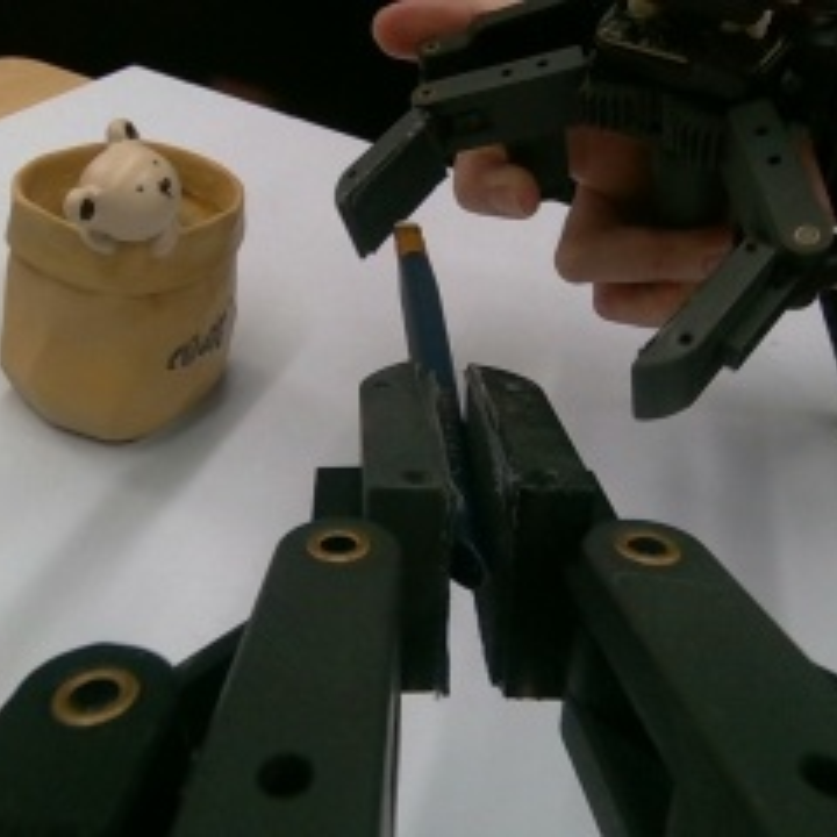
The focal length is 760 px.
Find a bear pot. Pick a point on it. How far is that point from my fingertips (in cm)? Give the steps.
Where the fingertips would meet: at (436, 431), depth ≈ 11.2 cm
Bear pot: at (120, 291), depth ≈ 22.7 cm
Ahead = object depth − fingertip depth = 22.7 − 11.2 = 11.5 cm
Right of the fingertips ≈ -8.4 cm
Down from the fingertips ≈ -4.0 cm
Total distance = √(ahead² + right² + down²) = √(11.5² + (-8.4)² + (-4.0)²) = 14.8 cm
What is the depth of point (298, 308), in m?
0.351
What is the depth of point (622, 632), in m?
0.065
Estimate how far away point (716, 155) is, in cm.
18.8
